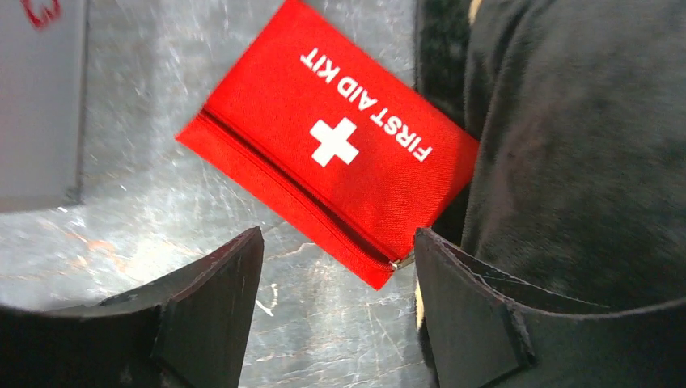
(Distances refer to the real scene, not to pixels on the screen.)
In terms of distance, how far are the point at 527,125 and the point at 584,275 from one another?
9.1 cm

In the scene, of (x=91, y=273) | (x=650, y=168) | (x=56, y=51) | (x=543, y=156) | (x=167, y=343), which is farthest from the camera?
(x=91, y=273)

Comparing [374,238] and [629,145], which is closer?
[629,145]

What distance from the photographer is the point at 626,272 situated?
13.8cm

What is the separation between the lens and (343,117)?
0.816 feet

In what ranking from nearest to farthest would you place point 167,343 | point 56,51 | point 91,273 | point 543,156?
point 167,343 < point 543,156 < point 56,51 < point 91,273

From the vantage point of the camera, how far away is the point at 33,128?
0.204 m

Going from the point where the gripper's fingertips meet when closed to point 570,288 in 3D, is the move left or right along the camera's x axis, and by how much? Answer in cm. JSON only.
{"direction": "right", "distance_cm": 10.4}

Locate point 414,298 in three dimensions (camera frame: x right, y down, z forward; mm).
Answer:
(60, 84, 284)

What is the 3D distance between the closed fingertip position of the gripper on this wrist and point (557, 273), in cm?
10.5

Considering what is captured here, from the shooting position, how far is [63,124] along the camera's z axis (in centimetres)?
23.0

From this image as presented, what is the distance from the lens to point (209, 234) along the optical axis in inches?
10.26

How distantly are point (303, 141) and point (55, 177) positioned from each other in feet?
0.552

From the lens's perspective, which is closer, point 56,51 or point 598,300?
point 598,300

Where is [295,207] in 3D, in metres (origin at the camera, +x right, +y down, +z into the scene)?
(-0.033, 0.009, 0.255)

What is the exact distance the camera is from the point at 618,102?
0.515 ft

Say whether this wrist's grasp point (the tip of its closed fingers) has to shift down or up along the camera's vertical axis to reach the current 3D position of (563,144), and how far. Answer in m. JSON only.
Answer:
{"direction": "up", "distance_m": 0.042}

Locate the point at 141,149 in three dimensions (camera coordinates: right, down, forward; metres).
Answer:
(-0.145, -0.034, 0.253)

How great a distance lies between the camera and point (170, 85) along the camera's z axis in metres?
0.255

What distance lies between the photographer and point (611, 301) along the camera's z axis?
140 millimetres

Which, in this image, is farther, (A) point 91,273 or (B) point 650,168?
(A) point 91,273

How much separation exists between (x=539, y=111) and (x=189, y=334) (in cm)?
20.1

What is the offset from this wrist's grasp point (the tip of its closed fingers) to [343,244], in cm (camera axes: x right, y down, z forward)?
(0.3, 1.9, 10.7)

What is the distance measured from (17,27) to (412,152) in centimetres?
24.1

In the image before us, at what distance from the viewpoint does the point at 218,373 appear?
0.095 meters

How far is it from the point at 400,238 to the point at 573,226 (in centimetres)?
12.0

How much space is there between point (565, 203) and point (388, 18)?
196mm
